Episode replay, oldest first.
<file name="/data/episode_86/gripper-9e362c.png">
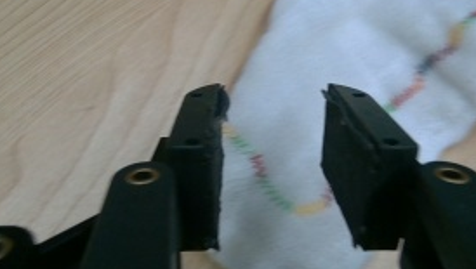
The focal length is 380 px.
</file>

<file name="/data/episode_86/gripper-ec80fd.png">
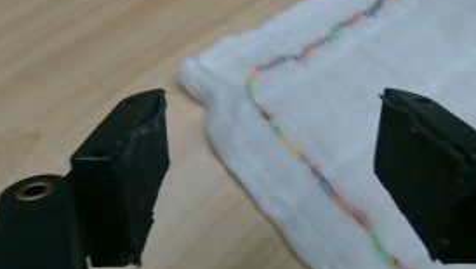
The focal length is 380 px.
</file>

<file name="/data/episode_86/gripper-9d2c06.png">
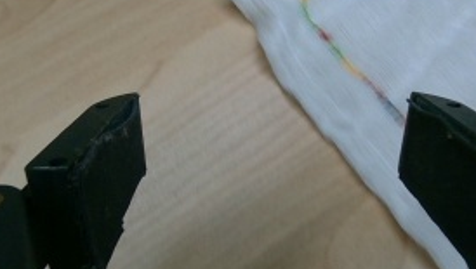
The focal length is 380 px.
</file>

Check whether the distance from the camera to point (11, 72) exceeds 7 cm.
Yes

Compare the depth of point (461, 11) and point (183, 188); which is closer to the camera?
point (183, 188)

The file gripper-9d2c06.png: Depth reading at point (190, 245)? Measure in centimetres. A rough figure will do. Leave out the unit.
12

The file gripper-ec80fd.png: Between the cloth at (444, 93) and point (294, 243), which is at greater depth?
cloth at (444, 93)

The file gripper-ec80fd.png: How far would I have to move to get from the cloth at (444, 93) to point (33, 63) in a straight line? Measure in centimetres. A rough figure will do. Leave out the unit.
22

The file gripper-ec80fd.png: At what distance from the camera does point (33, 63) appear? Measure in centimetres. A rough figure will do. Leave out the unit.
20

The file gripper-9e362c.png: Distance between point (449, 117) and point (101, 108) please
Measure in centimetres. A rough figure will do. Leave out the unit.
15

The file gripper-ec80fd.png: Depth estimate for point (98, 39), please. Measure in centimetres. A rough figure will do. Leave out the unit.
21

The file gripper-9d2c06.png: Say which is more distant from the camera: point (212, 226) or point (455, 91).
point (455, 91)

